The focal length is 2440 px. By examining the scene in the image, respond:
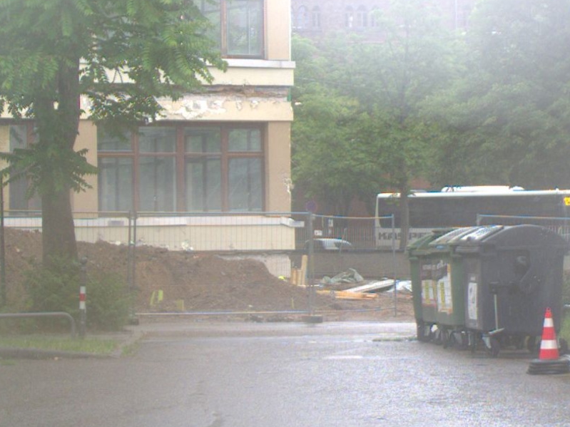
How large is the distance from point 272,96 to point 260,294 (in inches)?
542

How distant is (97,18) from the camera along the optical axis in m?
32.4

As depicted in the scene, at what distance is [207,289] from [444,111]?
24530 mm

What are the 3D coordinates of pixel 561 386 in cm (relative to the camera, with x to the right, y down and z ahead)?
(250, 156, 2215)

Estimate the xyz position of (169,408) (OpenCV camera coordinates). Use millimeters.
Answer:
(-963, 1613, 20319)

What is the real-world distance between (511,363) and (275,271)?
28.8 meters

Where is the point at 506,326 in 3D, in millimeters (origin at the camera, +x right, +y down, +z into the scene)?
(2419, 1225, 26749)

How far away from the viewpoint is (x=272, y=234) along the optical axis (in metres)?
66.3

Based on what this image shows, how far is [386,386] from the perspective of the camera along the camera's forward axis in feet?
74.0

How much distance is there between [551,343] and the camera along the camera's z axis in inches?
1094

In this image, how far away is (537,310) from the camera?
2680cm

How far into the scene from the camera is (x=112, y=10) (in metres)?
32.1

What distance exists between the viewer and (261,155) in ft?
218

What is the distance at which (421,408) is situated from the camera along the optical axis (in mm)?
20056

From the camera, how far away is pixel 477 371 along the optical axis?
2431 cm

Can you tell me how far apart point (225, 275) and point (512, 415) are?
35.3 m
